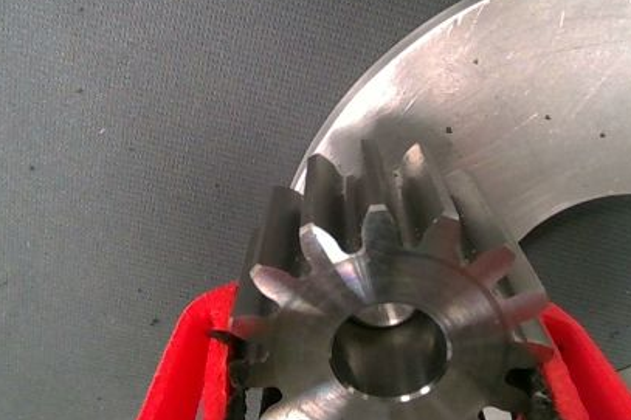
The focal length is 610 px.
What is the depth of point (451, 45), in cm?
11.3
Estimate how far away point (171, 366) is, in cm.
7.5
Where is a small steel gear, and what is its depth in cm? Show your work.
Pixel: (416, 264)
Opposite edges: (246, 343), (531, 271)
Size in the image = sqrt((531 - 246)^2 + (343 - 271)^2) = 294 px
True size: about 3.8 cm
Depth = focal length * true size / size in the image = 610 * 3.8 / 294 = 7.9 cm
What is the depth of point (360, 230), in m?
0.076
